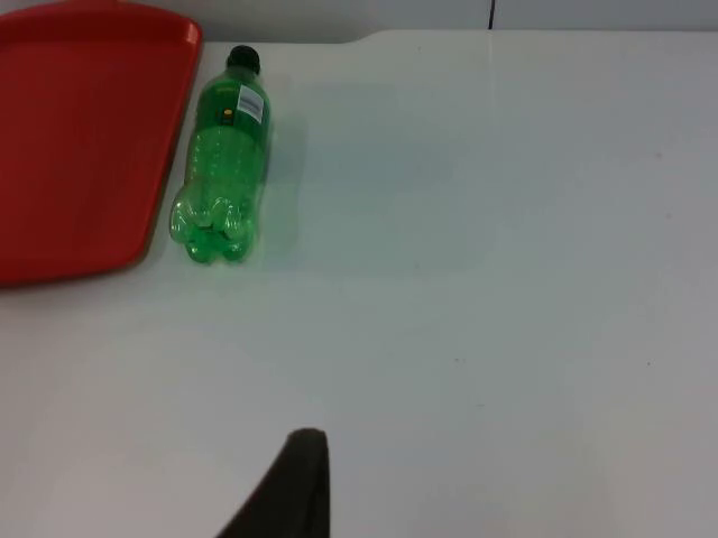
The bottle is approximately 58 millimeters in width.
